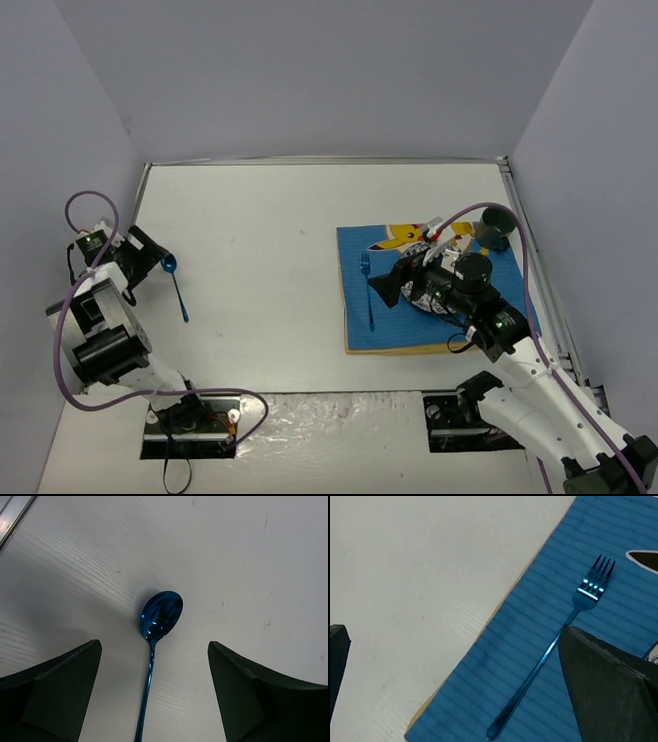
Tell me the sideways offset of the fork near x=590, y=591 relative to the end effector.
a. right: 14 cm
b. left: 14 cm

a

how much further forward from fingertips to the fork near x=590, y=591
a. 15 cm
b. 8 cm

a

